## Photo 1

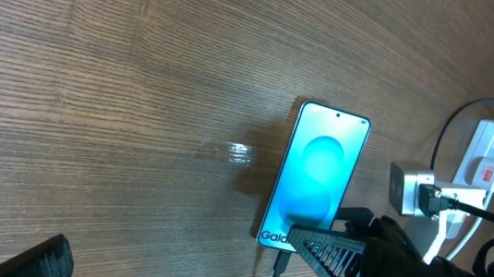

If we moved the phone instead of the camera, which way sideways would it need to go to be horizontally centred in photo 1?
Left.
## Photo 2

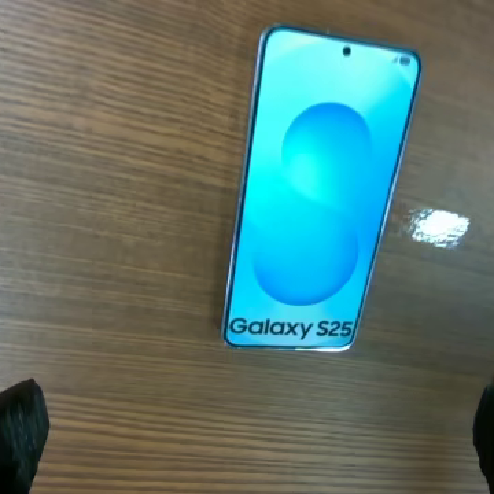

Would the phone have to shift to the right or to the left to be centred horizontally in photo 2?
Left.
